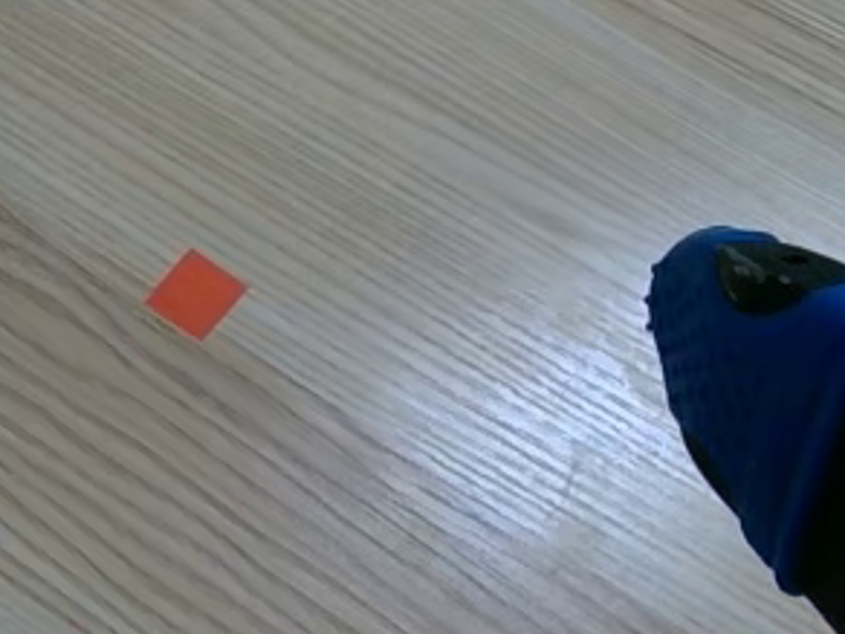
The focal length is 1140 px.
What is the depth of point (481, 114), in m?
0.340
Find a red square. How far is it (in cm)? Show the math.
Position in the image: (198, 293)
Edges: (175, 326), (215, 265)
Span in pixels = √((215 - 175)² + (326 - 265)²) = 73 px
Real span ≈ 2.0 cm
Distance = focal length × real span / span in pixels = 1140 × 2.0 / 73 = 31.2 cm
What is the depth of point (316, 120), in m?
0.332
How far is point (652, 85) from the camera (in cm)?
35.1
